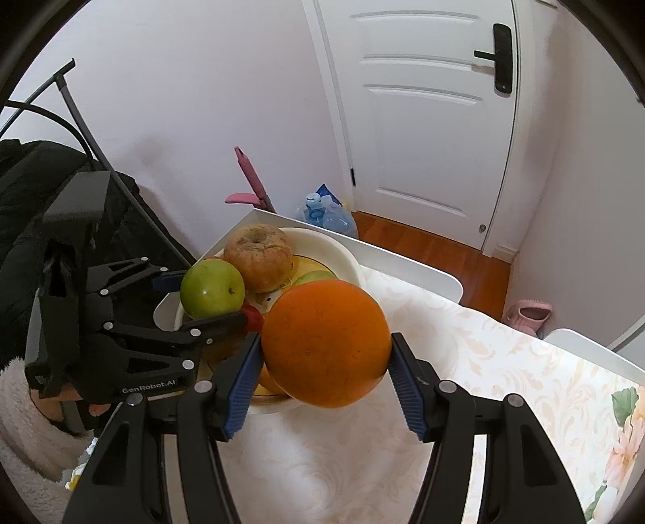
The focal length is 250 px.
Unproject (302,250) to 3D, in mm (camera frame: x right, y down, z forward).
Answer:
(-22, -27, 277)

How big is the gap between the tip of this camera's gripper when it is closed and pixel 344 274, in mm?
119

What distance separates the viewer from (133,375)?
0.092 meters

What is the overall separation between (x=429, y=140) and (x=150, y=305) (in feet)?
3.616

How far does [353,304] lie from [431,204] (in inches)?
46.39

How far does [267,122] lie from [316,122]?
28.6 centimetres

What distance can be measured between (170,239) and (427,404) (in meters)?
0.669

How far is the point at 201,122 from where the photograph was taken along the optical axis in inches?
22.29

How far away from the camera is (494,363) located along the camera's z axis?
17.0 centimetres

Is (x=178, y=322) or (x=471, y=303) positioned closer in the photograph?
(x=178, y=322)

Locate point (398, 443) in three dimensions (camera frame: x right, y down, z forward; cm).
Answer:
(5.9, 13.2, 15.4)

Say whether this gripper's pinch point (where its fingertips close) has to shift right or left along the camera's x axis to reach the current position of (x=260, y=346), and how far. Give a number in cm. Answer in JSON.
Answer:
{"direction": "left", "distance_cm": 3.0}

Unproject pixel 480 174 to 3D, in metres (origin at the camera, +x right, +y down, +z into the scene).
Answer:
(0.653, -0.415, 0.812)

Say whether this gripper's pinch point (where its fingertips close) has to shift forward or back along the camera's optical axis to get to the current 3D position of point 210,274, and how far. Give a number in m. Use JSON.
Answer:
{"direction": "forward", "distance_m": 0.040}

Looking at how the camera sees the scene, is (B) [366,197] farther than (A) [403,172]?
Yes

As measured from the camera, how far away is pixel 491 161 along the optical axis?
0.737 meters

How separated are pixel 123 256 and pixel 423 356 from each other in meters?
0.548

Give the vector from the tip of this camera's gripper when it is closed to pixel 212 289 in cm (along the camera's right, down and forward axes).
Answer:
(-8.1, -2.6, 3.7)

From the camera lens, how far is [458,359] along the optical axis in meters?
0.183

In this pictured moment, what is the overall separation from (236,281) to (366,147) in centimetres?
110.6

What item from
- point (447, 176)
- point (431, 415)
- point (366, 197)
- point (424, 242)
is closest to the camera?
point (431, 415)

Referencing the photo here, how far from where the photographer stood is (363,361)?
0.316ft

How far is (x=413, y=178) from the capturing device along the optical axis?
1.049 m

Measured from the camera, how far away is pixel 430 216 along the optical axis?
1158 mm

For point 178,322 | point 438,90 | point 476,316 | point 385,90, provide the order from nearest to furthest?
point 476,316 < point 178,322 < point 438,90 < point 385,90

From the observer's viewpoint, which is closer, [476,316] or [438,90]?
[476,316]

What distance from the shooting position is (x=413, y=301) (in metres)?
0.225
